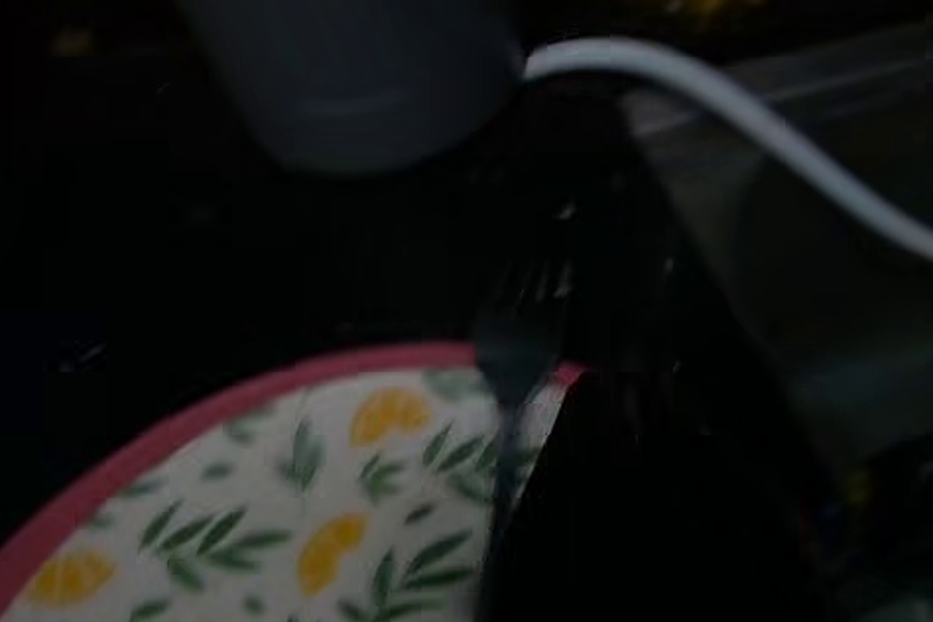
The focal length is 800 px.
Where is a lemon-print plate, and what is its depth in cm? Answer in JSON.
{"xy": [252, 583], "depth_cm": 18.2}
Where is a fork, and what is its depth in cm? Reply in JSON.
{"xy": [518, 327], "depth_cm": 20.8}
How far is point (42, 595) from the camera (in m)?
0.181
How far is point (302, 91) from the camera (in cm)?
24.9
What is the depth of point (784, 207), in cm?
33.0
